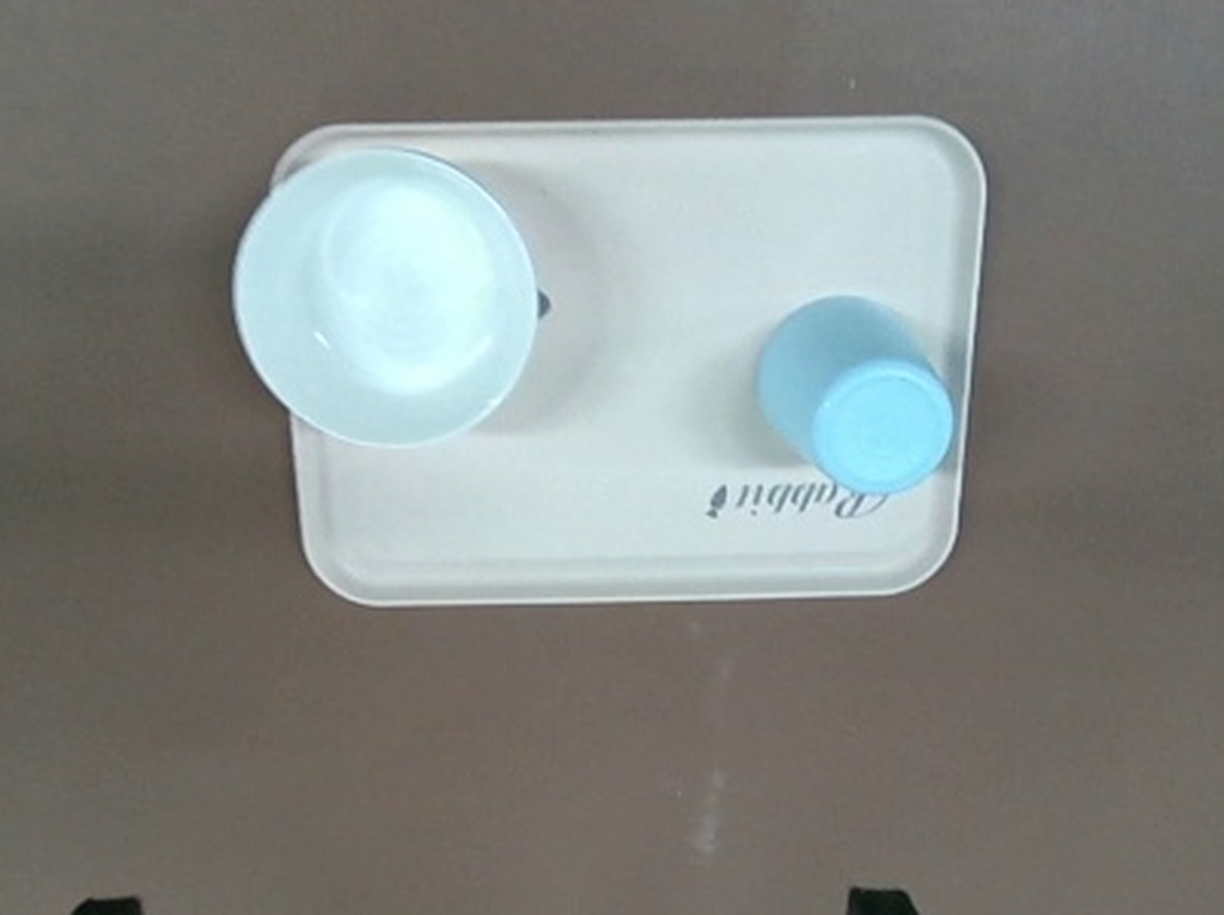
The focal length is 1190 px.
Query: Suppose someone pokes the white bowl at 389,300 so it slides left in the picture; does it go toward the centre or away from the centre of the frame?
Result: away from the centre
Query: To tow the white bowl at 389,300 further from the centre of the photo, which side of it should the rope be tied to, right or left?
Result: left
